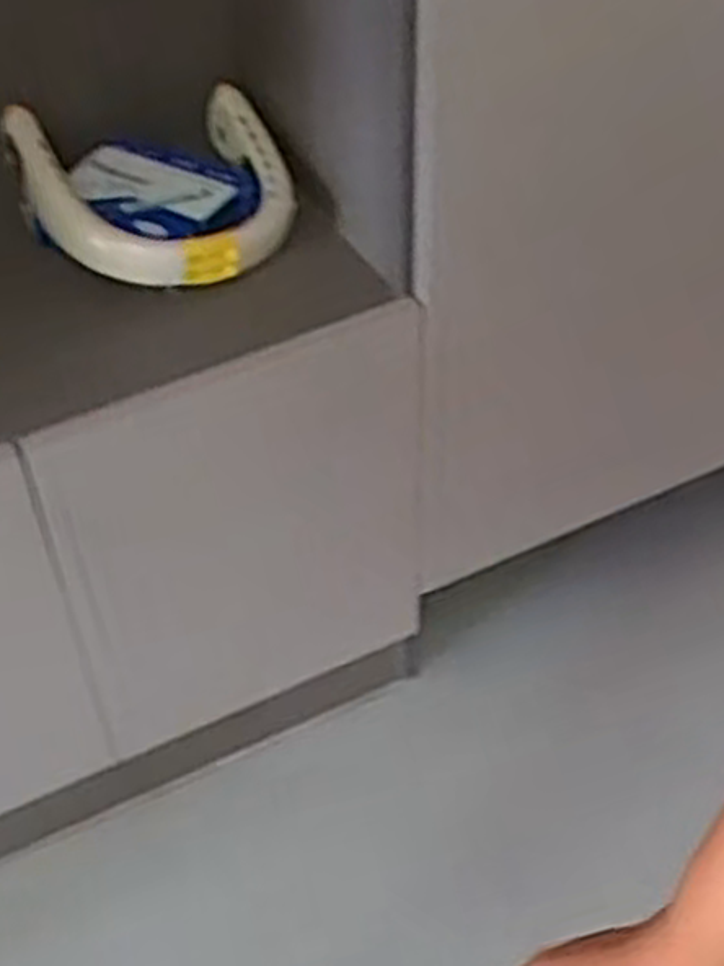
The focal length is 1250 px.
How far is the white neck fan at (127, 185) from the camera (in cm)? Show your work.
Endpoints: (19, 185), (294, 185)
Actual size: about 20.7 cm
Size in the image = 294 - 19 = 275 px
Depth = focal length * actual size / size in the image = 1250 * 20.7 / 275 = 94.1 cm
